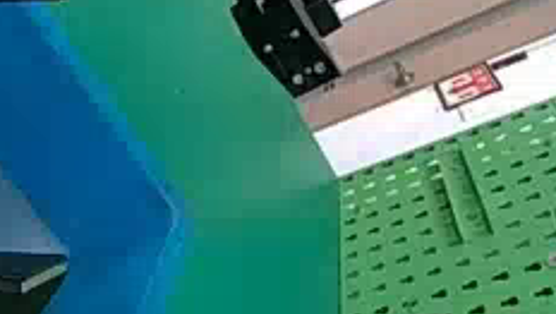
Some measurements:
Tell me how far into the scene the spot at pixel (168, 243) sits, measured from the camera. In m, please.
About 0.349 metres.
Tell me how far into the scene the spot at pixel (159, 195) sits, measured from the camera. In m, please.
About 0.362 metres.
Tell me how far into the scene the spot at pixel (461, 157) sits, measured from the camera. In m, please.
About 1.084 metres.
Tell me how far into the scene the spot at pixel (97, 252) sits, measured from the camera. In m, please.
About 0.376 metres.
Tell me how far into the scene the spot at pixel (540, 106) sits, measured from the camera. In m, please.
About 1.087 metres.
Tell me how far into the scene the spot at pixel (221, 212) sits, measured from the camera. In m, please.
About 0.676 metres.
